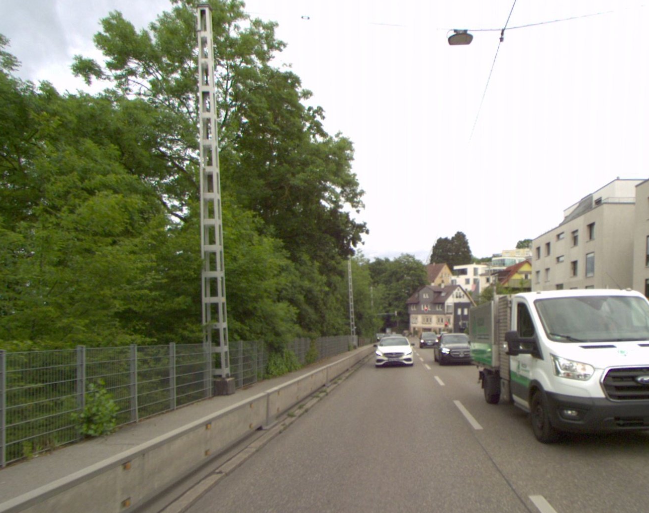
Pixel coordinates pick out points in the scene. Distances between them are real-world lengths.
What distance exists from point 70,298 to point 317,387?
5.56 m

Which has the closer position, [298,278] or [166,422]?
[166,422]

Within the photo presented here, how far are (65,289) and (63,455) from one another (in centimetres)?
262

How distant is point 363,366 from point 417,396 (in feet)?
35.6

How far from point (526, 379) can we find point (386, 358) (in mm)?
13953

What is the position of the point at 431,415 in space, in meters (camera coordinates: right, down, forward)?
(2.12, 3.12, 8.41)

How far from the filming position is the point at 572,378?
5.62 meters

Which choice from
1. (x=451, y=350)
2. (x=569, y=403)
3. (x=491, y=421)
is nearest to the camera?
(x=569, y=403)

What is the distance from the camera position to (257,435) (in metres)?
6.74

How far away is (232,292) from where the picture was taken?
490 inches

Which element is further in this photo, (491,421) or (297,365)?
(297,365)

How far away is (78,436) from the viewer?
637 cm

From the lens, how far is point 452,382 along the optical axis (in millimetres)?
13402

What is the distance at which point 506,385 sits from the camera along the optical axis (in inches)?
281

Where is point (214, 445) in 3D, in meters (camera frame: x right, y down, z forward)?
(-1.25, 2.18, 5.19)

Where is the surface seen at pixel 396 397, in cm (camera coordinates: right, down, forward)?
(186, 361, 1115)

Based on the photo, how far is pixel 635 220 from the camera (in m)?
33.3

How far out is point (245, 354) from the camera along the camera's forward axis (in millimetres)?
12973

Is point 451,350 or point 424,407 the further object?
point 451,350

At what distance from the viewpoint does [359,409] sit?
9.70 meters

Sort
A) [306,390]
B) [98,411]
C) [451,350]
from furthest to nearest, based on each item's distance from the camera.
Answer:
1. [451,350]
2. [306,390]
3. [98,411]

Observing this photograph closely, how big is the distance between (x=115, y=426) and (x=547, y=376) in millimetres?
7094

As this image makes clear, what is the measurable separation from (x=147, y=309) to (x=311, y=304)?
11.1 metres
